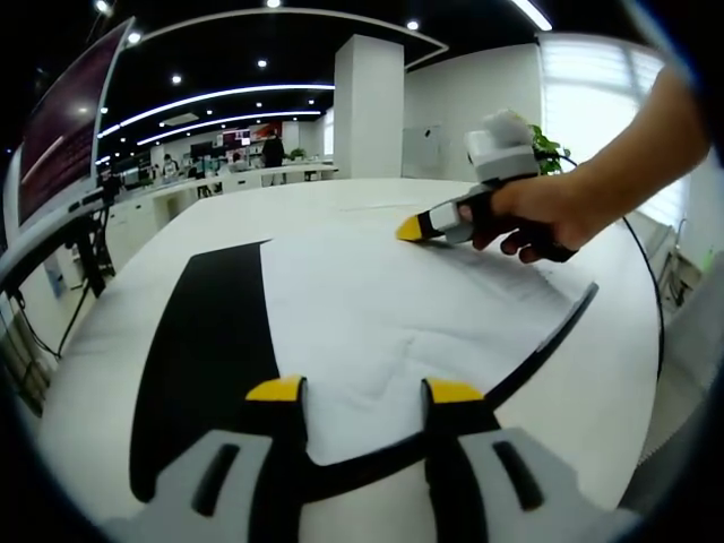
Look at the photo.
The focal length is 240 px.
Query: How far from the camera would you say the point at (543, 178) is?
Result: Close to 0.15 m.
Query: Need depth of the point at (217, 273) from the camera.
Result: 0.24 m from the camera.
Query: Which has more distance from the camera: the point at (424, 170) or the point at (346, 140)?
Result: The point at (424, 170) is further away.
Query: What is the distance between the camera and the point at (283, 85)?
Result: Estimated at 3.62 m.
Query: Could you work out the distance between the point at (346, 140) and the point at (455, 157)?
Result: That's roughly 1.48 m.
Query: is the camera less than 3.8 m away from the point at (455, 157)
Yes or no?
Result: Yes
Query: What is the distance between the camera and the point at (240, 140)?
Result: The depth is 3.89 m.
